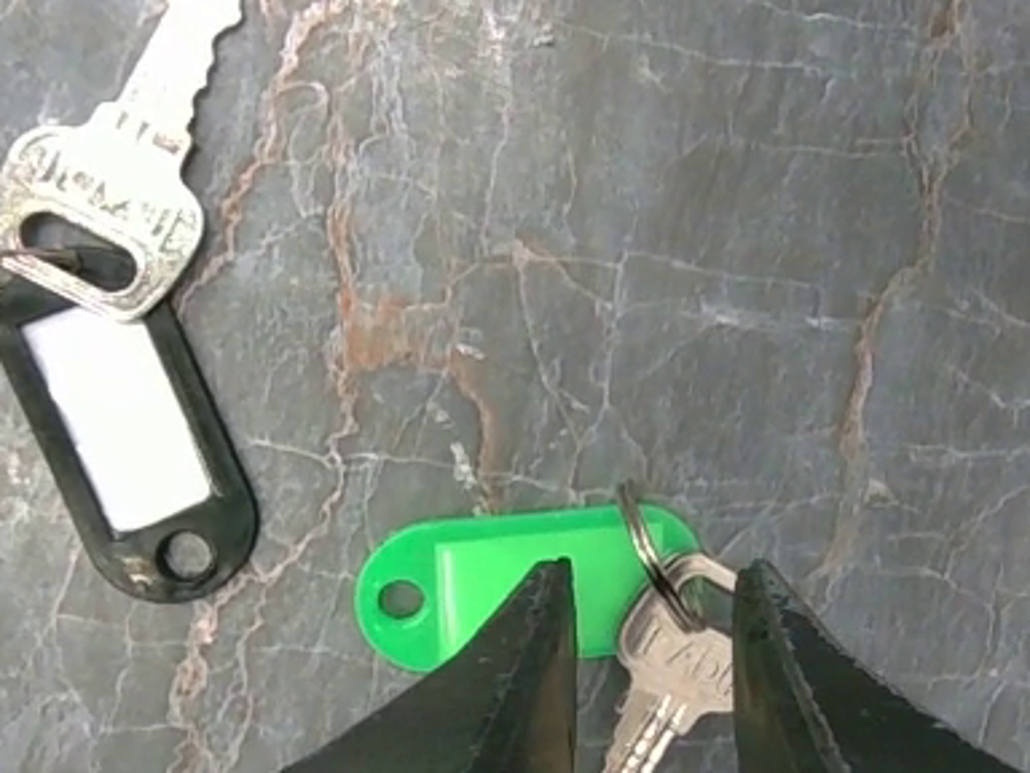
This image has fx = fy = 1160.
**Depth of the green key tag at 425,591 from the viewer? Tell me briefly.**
Somewhere near 0.158 m.

